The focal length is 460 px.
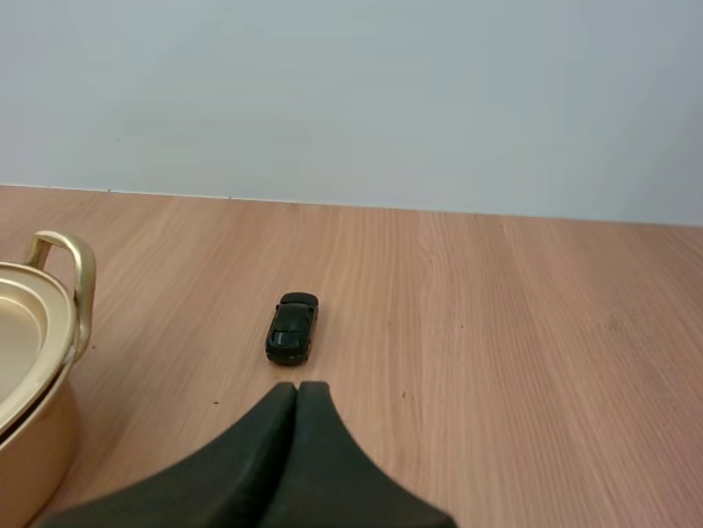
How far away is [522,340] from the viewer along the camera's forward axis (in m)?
0.32

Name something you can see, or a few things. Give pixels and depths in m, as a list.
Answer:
- car [292,328]: 0.298 m

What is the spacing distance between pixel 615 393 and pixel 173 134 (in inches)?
17.60

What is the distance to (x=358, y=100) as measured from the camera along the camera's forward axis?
435 mm

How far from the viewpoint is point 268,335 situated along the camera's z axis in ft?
0.97

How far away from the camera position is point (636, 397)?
27.9cm

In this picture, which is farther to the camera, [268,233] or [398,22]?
[268,233]

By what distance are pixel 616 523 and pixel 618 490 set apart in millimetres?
19

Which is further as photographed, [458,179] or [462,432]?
[458,179]

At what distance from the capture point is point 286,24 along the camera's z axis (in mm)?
405

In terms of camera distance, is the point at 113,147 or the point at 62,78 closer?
the point at 62,78

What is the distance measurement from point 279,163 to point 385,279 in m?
0.18

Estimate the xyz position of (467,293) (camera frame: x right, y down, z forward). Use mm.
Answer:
(92, 24, 365)

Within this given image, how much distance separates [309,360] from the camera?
0.30m

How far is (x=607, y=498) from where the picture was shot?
0.23 metres

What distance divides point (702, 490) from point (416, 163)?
33.6 centimetres

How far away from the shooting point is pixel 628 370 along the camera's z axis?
298 millimetres

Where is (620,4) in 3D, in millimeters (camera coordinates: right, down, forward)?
(217, -210, 374)
